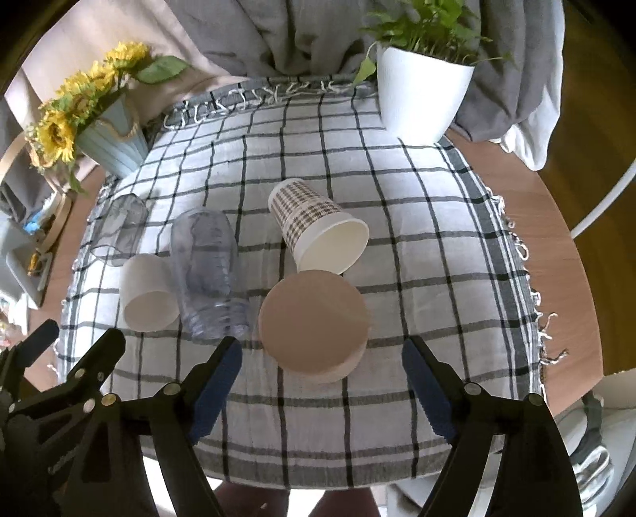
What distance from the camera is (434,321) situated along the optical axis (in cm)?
21.8

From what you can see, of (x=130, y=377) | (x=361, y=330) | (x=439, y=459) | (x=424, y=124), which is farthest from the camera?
(x=424, y=124)

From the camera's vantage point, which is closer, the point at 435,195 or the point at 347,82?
the point at 435,195

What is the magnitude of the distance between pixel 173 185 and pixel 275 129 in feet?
0.627

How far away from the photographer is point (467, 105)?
30.4 centimetres

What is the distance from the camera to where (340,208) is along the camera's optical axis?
0.208 metres

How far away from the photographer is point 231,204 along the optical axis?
292 mm

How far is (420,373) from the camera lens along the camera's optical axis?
9.3 centimetres

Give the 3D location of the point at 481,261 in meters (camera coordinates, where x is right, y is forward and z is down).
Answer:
(0.184, 0.239, -0.013)

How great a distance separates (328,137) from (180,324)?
330 millimetres

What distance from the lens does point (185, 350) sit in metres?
0.220

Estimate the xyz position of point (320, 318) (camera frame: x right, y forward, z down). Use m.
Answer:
(-0.001, 0.121, 0.023)

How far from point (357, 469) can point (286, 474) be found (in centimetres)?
6.6

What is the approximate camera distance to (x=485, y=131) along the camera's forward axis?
0.307 m

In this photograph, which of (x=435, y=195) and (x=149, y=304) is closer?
(x=149, y=304)

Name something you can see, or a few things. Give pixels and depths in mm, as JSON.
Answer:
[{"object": "plain tan cup", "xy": [314, 318], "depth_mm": 121}, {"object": "paper cup", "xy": [314, 223], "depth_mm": 192}]

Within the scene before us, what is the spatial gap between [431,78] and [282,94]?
29.4 centimetres

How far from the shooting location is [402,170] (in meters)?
0.299
